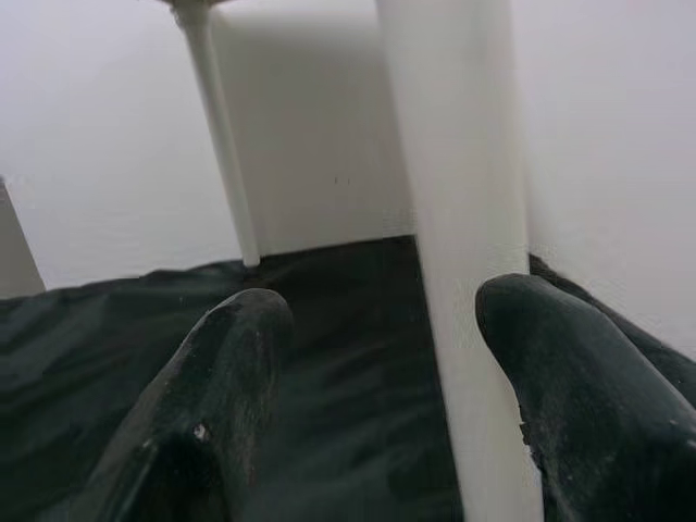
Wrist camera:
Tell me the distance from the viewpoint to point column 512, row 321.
85 mm

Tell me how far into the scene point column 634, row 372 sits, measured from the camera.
62 mm

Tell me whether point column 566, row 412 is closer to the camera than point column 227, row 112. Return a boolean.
true

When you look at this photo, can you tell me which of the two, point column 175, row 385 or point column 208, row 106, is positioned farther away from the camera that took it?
point column 208, row 106

